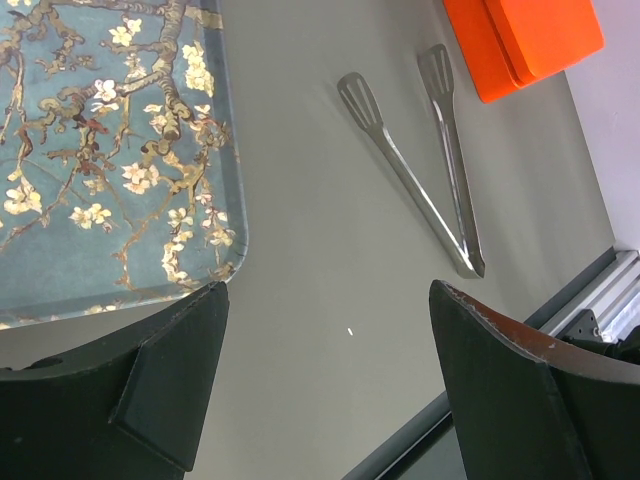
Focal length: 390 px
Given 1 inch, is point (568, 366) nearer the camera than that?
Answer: No
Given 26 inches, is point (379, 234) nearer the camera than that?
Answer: Yes
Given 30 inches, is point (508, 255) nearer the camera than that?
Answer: Yes
